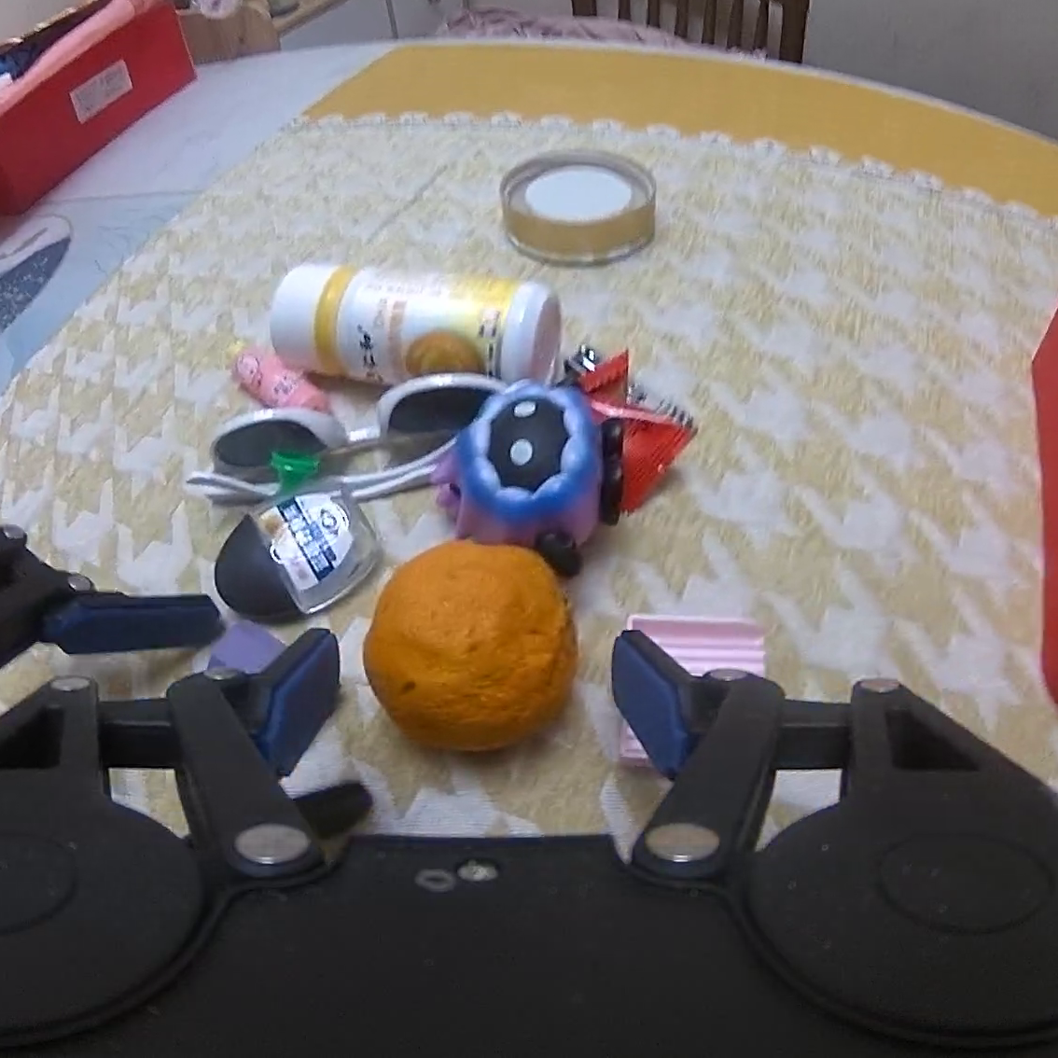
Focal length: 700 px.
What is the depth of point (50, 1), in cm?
58.6
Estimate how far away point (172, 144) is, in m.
0.517
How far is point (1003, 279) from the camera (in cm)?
27.8
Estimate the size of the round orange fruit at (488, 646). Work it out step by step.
Real size: about 5.0 cm
Edge pixels: (364, 646), (576, 646)
Size in the image = 576 - 364 = 212 px
